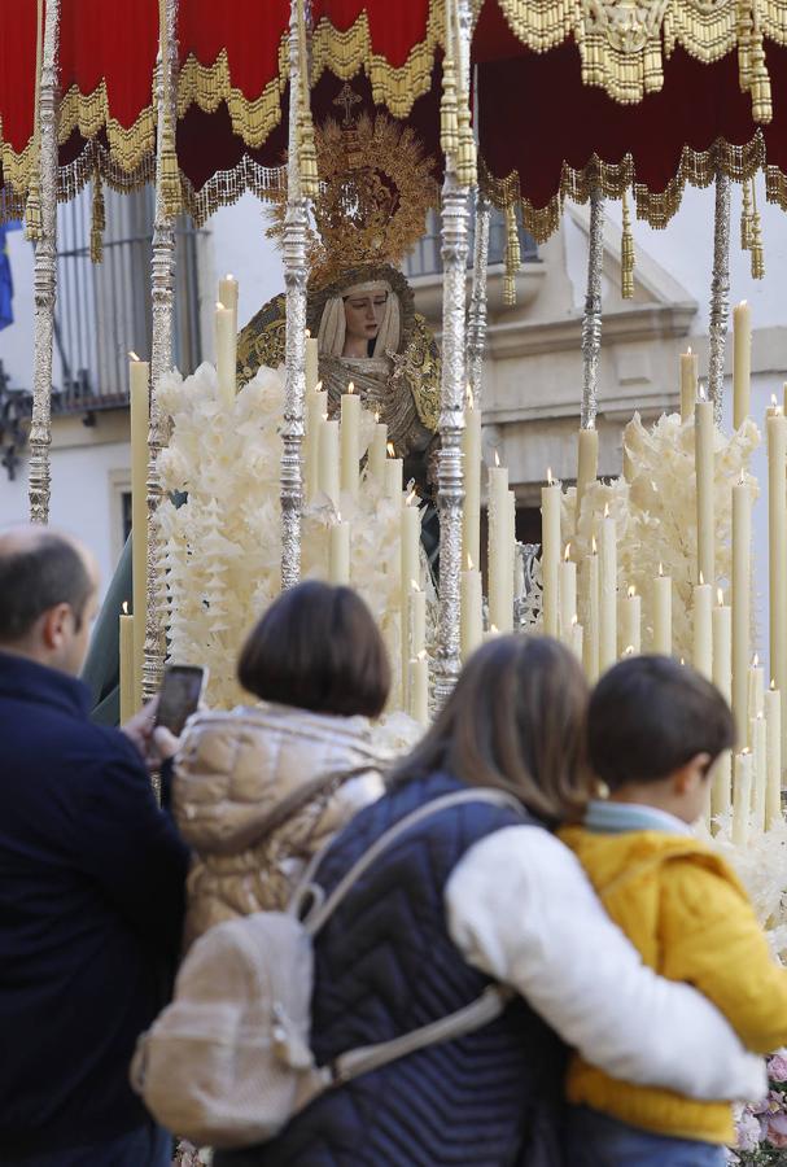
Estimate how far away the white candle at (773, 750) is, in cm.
596.6
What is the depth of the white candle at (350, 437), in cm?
581.3
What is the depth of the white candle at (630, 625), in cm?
572.0
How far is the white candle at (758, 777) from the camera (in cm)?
588.3
